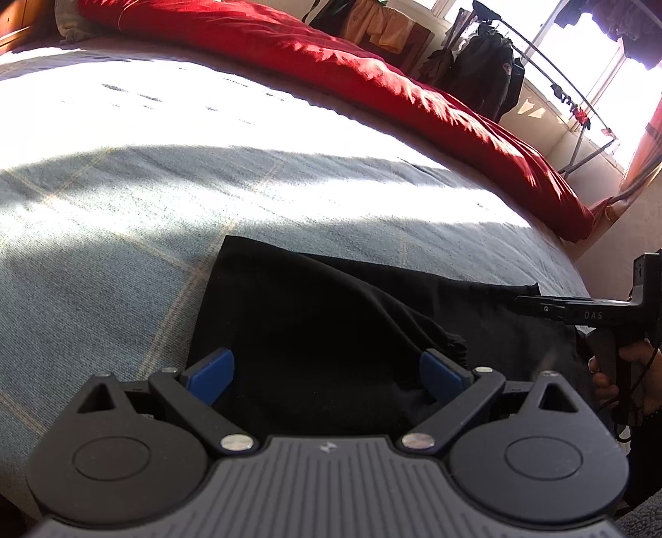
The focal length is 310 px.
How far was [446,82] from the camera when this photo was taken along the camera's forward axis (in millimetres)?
1467

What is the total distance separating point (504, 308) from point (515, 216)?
44.2 cm

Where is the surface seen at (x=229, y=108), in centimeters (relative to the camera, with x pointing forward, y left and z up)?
(38.2, 14.1, 24.8)

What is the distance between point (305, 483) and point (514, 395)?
0.228ft

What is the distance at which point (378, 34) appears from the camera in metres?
1.278

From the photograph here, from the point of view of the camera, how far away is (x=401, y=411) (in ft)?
0.586

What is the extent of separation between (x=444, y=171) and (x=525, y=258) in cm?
24.0

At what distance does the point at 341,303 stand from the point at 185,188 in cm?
17.1

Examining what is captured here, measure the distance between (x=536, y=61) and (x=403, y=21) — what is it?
49.24 inches

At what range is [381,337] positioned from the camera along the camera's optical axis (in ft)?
0.649

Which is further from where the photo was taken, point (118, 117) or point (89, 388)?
point (118, 117)

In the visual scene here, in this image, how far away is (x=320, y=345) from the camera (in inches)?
7.41

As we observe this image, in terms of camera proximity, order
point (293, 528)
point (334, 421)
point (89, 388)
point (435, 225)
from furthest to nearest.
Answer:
point (435, 225)
point (334, 421)
point (89, 388)
point (293, 528)

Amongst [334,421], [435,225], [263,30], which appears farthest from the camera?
[263,30]

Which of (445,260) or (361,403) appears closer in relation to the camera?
(361,403)

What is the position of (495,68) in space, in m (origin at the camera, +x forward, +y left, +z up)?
(1.119, -0.859, 1.079)

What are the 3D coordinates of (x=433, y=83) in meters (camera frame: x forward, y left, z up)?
(1.555, -0.666, 1.223)

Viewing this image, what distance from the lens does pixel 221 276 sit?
0.632ft

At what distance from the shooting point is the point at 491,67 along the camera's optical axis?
1.133 m

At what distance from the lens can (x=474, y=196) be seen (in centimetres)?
57.0

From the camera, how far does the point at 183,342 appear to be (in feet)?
0.547

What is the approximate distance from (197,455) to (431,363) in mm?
101

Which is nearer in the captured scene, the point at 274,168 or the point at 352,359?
the point at 352,359
